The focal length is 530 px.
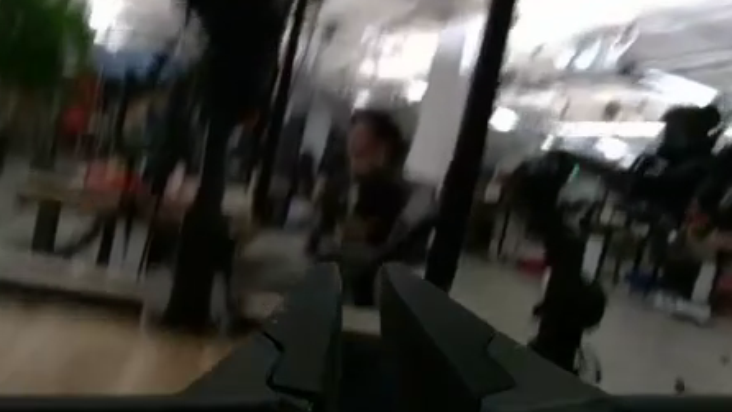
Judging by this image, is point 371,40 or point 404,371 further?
point 371,40

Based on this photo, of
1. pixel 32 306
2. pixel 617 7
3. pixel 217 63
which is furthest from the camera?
pixel 617 7

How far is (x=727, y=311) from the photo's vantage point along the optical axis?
16.486 feet

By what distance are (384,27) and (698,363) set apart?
3.71 meters

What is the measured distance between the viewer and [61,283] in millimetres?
754

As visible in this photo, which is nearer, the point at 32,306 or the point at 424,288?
the point at 424,288

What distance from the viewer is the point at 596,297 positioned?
3.010 feet

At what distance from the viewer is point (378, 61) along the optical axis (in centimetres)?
434.5

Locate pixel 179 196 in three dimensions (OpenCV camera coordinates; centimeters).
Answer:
(-67.3, -3.6, 186.9)

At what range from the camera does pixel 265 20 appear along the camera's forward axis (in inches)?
18.27

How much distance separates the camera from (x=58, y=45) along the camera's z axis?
1.448 feet

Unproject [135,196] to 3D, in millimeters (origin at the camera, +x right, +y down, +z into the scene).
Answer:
(-803, -34, 1787)

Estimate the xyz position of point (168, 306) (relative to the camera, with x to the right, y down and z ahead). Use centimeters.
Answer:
(-28.6, 14.4, 74.6)

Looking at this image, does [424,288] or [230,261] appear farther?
[230,261]

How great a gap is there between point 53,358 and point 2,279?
9.37 inches

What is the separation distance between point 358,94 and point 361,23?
56.4 cm

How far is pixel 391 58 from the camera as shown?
4.33 meters

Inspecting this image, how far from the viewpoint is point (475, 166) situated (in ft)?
2.67

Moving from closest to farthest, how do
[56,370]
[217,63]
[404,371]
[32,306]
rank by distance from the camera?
1. [404,371]
2. [217,63]
3. [56,370]
4. [32,306]

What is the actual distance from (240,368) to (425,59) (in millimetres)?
4454

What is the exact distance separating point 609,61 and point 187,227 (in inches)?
172.14

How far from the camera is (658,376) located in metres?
4.14

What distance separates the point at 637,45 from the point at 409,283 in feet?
15.68
